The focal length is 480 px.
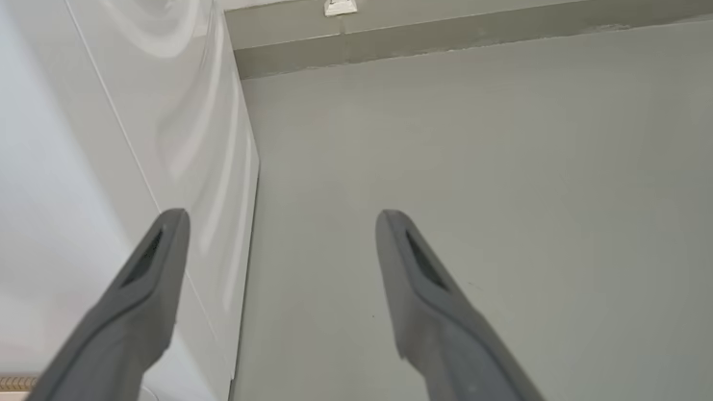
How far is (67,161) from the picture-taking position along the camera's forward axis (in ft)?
0.76

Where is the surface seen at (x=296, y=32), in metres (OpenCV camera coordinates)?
(-0.121, -0.345, 0.937)

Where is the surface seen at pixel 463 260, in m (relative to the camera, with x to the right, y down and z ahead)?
(0.122, 0.069, 0.608)

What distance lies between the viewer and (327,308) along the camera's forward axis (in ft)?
1.87

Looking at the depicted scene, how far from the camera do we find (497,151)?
745mm

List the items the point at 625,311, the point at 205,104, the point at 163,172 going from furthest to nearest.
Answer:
the point at 625,311 → the point at 205,104 → the point at 163,172

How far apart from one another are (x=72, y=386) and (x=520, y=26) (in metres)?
1.02

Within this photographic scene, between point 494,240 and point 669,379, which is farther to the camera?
point 494,240

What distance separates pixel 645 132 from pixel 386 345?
19.75 inches

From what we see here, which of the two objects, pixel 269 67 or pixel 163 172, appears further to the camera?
pixel 269 67

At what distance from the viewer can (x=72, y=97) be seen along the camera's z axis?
223 millimetres

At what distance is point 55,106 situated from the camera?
21.1cm

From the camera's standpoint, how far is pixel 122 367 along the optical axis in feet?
0.22

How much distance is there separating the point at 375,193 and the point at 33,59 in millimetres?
539

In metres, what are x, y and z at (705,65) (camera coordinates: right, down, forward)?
(0.562, -0.222, 0.850)

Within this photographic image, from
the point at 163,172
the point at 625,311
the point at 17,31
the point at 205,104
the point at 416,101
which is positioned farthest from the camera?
the point at 416,101

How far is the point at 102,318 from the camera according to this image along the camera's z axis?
68 mm

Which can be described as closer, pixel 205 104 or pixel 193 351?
pixel 193 351

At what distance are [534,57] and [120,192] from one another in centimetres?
84.0

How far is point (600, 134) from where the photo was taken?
75.2 cm

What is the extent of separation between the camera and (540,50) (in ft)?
3.08

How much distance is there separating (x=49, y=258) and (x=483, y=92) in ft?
2.43

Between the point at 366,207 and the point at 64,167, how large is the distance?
477 millimetres
